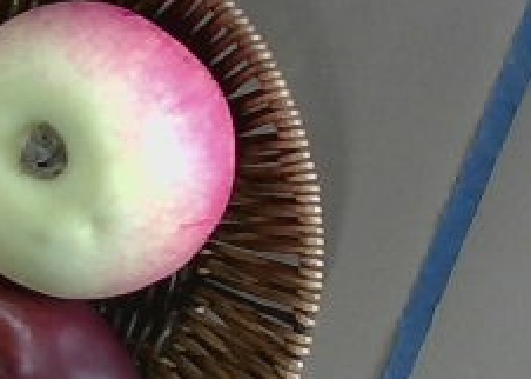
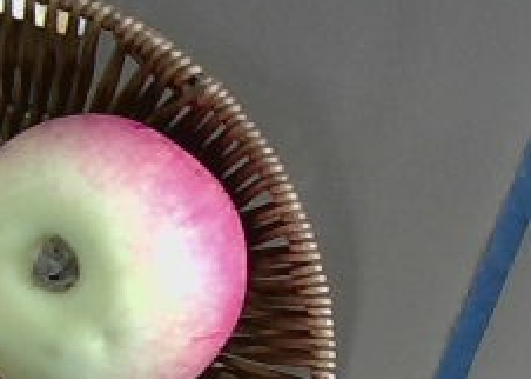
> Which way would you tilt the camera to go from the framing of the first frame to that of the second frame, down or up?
up
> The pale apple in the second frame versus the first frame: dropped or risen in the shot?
dropped
